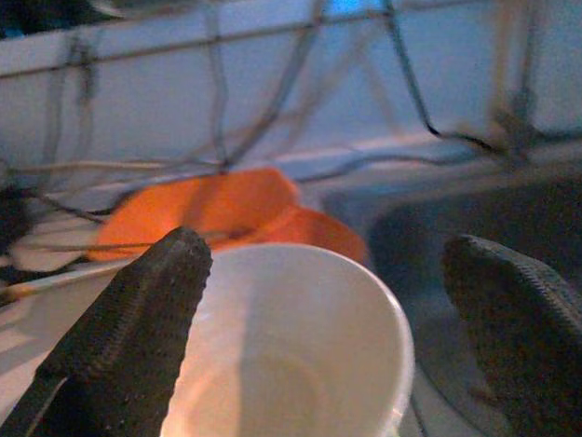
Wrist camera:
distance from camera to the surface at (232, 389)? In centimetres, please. approximately 22.9 cm
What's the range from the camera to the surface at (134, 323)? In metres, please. approximately 0.063 m
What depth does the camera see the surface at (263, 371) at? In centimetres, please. approximately 23.4 cm
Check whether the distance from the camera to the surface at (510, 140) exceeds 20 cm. yes
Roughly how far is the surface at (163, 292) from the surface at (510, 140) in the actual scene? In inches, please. approximately 20.5 in
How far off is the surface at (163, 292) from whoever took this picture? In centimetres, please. approximately 7.4 cm
